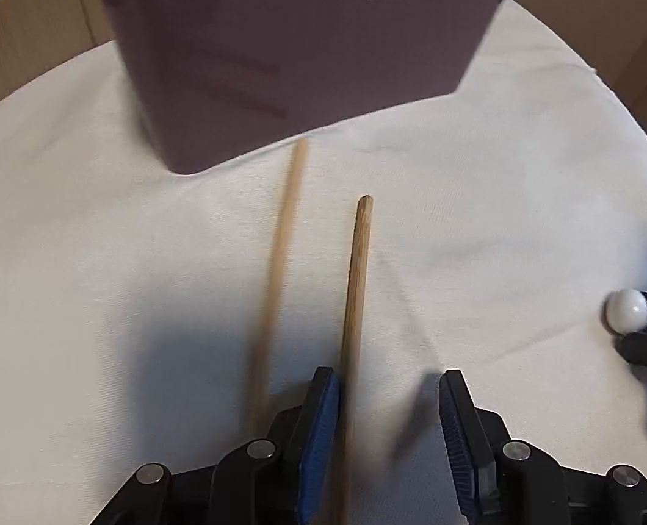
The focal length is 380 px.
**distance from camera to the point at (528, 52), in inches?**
8.8 in

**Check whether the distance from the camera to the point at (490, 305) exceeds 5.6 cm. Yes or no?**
yes

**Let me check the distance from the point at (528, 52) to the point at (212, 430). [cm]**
31.1 cm

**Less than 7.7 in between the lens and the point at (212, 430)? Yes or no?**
yes

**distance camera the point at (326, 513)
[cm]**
10.4 cm

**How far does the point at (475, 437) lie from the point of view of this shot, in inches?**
2.9 in

